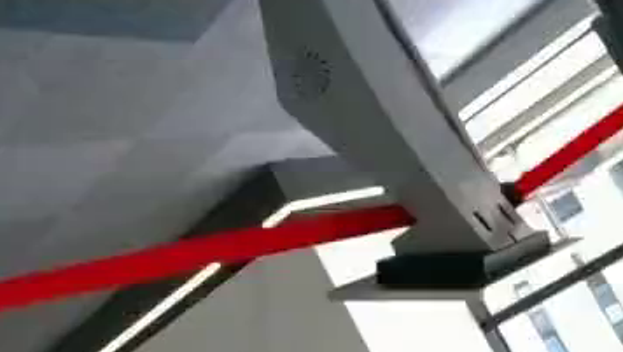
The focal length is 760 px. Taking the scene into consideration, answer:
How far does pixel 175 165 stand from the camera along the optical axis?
2986 millimetres

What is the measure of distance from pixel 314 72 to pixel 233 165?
183.8cm

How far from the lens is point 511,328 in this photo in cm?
407.8

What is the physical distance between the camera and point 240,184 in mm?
3534

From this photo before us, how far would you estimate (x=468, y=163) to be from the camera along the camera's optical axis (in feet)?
4.990

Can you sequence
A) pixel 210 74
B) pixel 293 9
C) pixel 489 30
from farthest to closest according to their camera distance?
pixel 489 30
pixel 210 74
pixel 293 9

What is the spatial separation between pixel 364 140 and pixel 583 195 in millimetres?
2735

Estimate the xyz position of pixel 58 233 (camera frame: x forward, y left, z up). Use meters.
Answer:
(3.050, 0.993, -0.233)

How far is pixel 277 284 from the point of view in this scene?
11.469 feet

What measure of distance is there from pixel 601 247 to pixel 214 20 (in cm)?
250.1

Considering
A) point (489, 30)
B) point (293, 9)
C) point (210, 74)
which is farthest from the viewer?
point (489, 30)

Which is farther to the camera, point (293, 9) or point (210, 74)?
point (210, 74)

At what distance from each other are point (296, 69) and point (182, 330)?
262.8 centimetres

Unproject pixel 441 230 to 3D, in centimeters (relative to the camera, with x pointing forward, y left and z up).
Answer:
(135.6, -23.7, -9.9)

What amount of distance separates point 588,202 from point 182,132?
217.8cm

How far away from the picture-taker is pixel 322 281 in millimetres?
3351

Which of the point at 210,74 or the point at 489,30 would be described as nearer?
the point at 210,74

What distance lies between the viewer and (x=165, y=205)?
10.882ft

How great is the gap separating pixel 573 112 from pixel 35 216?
300.9 centimetres

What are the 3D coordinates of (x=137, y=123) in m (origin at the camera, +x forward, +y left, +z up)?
(2.518, 0.559, 0.166)

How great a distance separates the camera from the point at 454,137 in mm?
1558

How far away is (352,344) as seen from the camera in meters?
3.286
